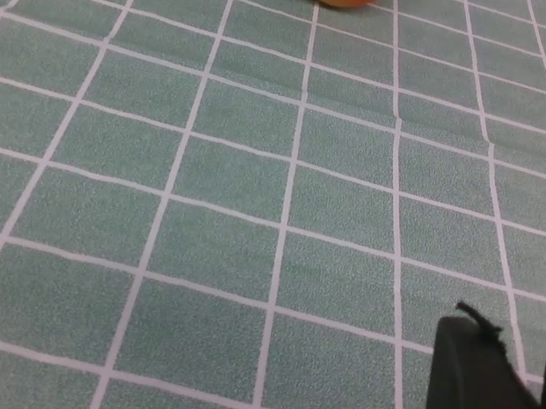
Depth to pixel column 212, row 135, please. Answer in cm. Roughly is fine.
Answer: Maybe 29 centimeters.
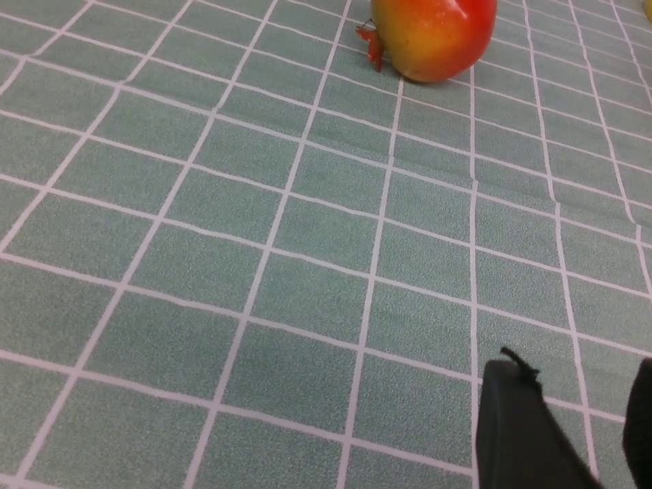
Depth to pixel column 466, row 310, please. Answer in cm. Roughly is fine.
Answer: Maybe 27 centimeters.
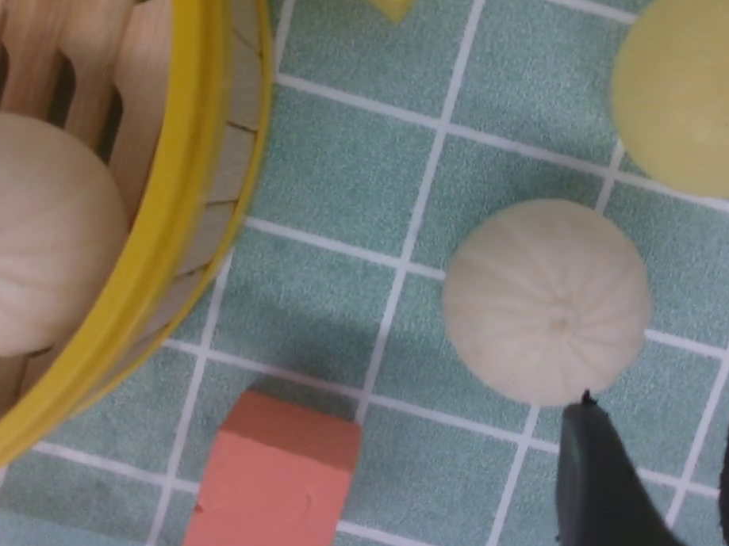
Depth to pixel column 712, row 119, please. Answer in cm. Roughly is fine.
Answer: Maybe 16 centimeters.
